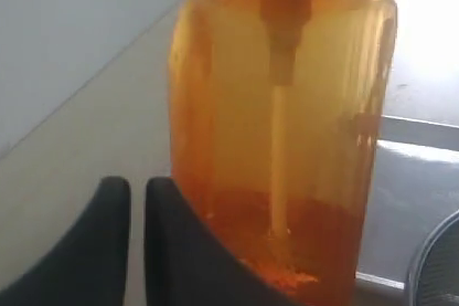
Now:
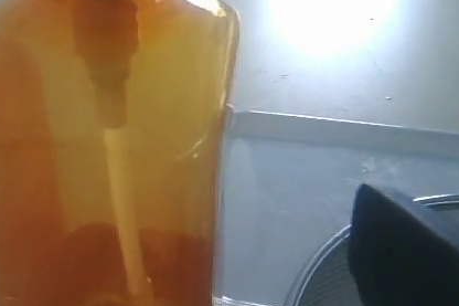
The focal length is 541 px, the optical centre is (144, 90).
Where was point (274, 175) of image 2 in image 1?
[392, 172]
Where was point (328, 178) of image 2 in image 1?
[448, 179]
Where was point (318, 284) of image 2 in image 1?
[442, 250]
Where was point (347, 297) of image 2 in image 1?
out of view
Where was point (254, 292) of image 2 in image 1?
[373, 270]
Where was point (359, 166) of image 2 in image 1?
out of view
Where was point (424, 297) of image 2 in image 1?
on the gripper
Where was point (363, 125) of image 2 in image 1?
out of view
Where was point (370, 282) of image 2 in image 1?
on the gripper
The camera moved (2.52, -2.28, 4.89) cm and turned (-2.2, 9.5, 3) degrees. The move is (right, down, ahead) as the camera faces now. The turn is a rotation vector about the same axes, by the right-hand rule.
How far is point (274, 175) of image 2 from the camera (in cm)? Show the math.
In image 1: (392, 172)
Lens distortion: small
Without the rotation = (392, 172) rotated by (2.2, -9.5, -3) degrees = (293, 137)
Shift in y = 137 − 175 = -38 px
Pixels from centre = 137 − 90 = 47 px
Depth = (focal length × move down − pixels from centre × move ahead) / shift = (541 × (-2.28) − 47 × 4.89) / (-38) = (-1233.48 − 229.83) / (-38) = -1463.31 / (-38) = 38.5 cm
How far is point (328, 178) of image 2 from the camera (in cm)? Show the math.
In image 1: (448, 179)
Lens distortion: small
Without the rotation = (448, 179) rotated by (2.2, -9.5, -3) degrees = (341, 140)
Shift in y = 140 − 178 = -38 px
Pixels from centre = 140 − 90 = 50 px
Depth = (focal length × move down − pixels from centre × move ahead) / shift = (541 × (-2.28) − 50 × 4.89) / (-38) = (-1233.48 − 244.5) / (-38) = -1477.98 / (-38) = 38.9 cm
